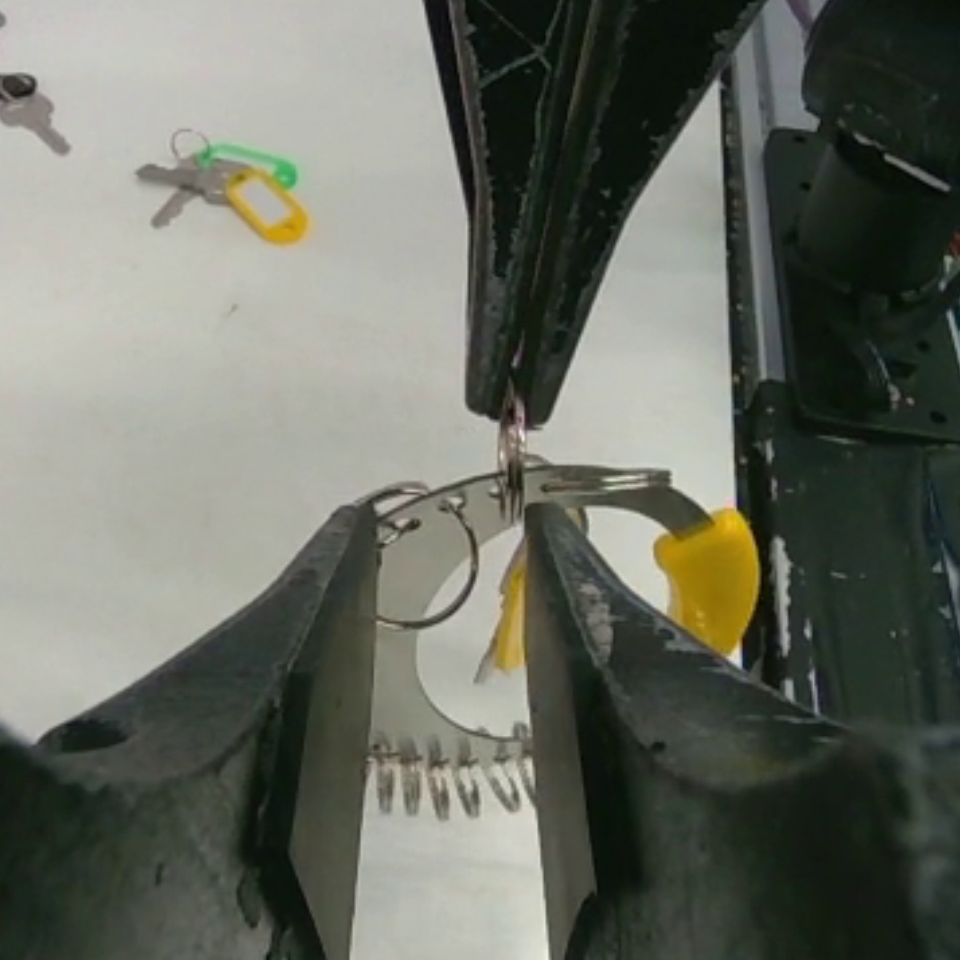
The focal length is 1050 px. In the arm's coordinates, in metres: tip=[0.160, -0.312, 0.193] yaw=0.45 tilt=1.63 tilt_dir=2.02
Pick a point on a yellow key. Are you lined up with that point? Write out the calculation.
Yellow key: pixel (264, 203)
Spot straight below the gripper: (444, 564)
Error right in the picture ≈ -0.078 m
Error up in the picture ≈ 0.301 m
Picture right, in the arm's axes = (cos(yaw), sin(yaw)) = (cos(0.45), sin(0.45)) = (0.900, 0.435)
Picture up, in the arm's axes = (-sin(yaw), cos(yaw)) = (-0.435, 0.900)
Move = error right × picture right + error up × picture up = -0.078 × (0.900, 0.435) + 0.301 × (-0.435, 0.900) = (-0.201, 0.237) m
Target = tip + move = (0.160, -0.312) + (-0.201, 0.237) = (-0.041, -0.075) m
Length of the move = √((-0.201)² + 0.237²) = 0.311 m
Lined up (within 0.02 m)? 0.311 ≥ 0.02, so no
